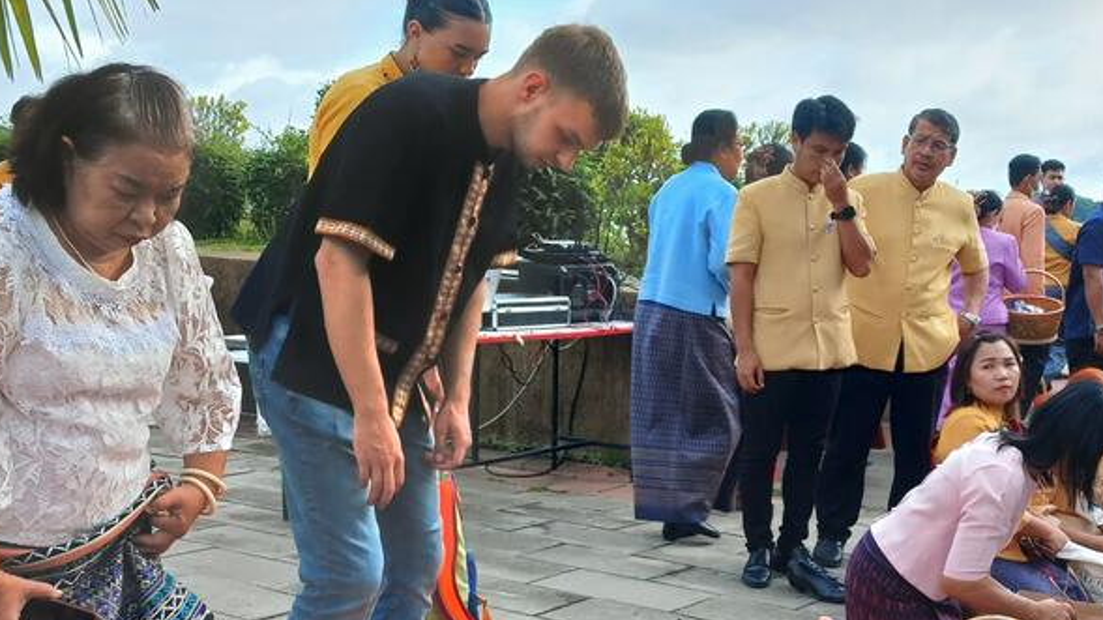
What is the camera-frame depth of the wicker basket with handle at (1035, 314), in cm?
677.0
